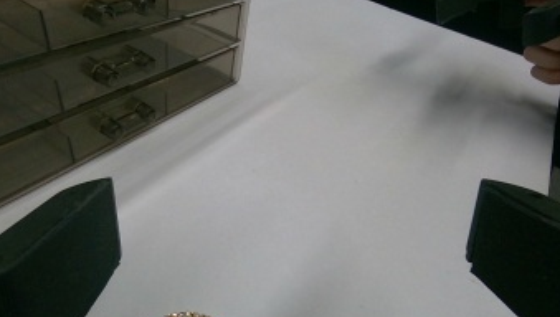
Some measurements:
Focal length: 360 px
Input: What's the camera's distance to the point at (253, 202)? Roughly is fine. Say it as you would aloud.
Output: Twenty-two centimetres.
Input: If I'm looking through this camera, how far away is the point at (392, 55)? Roughly is fine. Say it as you would aloud.
Output: Forty-three centimetres.
Input: How far is the point at (337, 99) away from the point at (456, 283)? Roughly is fine. Say it as you would aloud.
Output: Eighteen centimetres.
Input: What is the Euclidean distance between the point at (392, 55) and the point at (362, 228)? Roughly is fine. Say it as you would aloud.
Output: Twenty-eight centimetres.
Input: Quick one: depth of the point at (521, 88)? Roughly is fine. Say it as you would aloud.
Output: Forty-four centimetres.
